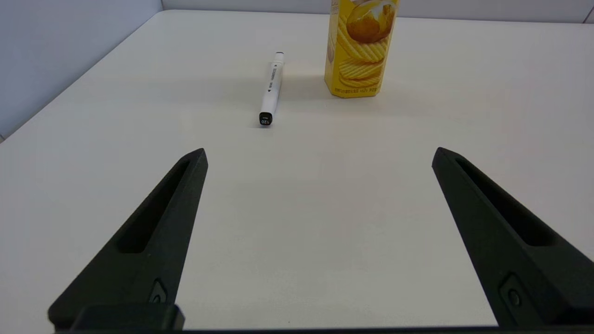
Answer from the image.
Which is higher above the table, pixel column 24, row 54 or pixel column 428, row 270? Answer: Pixel column 24, row 54
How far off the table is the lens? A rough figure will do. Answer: About 18 cm
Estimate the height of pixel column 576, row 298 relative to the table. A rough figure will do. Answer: About 12 cm
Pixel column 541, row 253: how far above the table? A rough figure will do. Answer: About 12 cm
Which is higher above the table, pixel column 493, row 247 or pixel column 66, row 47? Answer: Pixel column 493, row 247
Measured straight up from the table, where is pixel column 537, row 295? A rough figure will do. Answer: About 11 cm
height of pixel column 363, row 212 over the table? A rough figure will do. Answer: About 0 cm
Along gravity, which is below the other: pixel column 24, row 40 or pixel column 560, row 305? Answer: Pixel column 24, row 40
